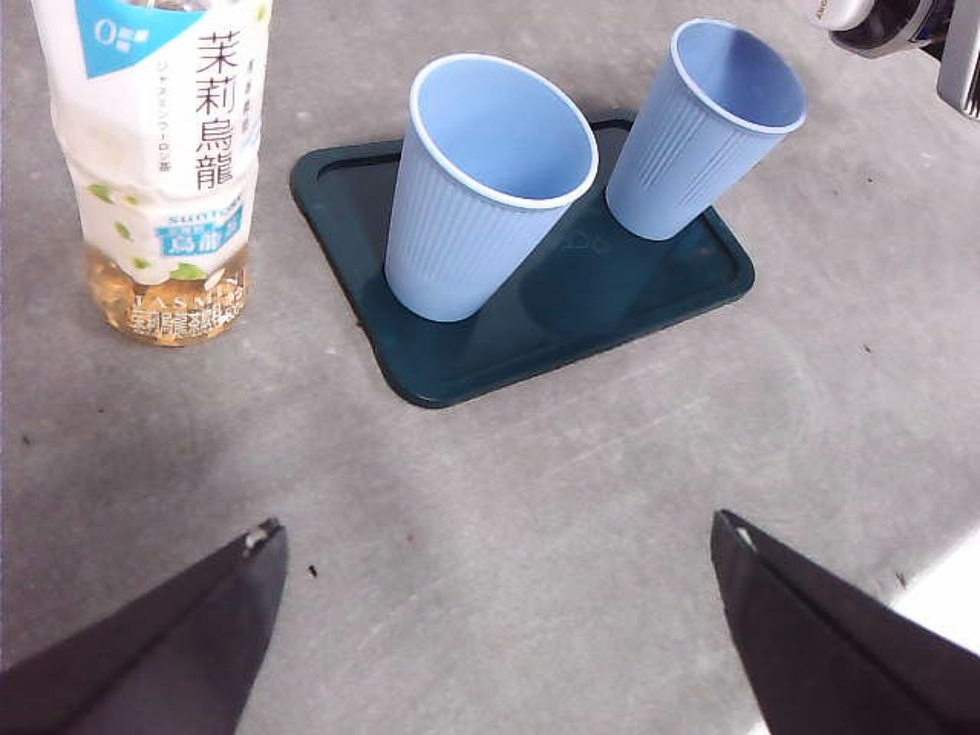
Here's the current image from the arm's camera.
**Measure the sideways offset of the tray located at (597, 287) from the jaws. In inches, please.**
right 2.2

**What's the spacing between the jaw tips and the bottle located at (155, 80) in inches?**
6.2

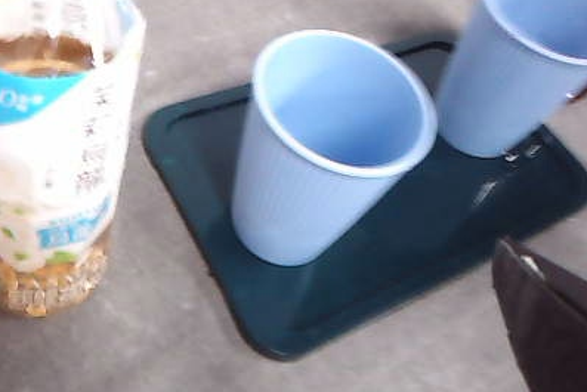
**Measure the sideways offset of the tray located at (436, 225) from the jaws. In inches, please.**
right 4.4

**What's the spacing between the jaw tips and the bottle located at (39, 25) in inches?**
4.2

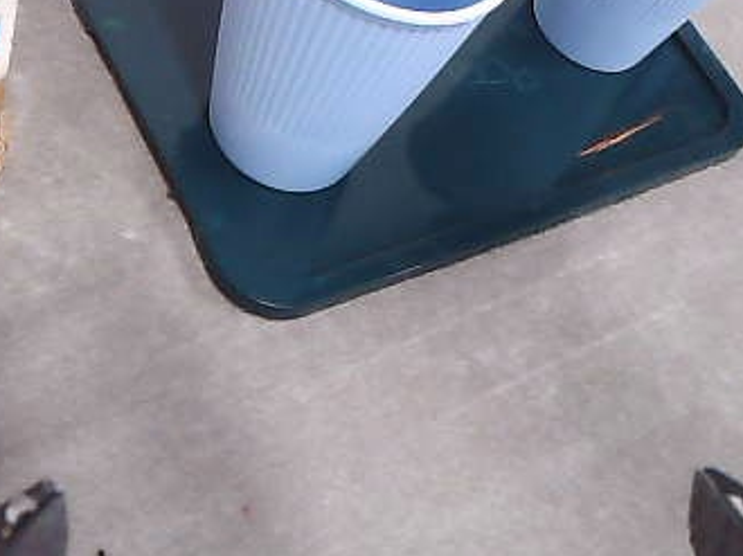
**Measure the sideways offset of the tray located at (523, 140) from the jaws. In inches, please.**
right 2.2

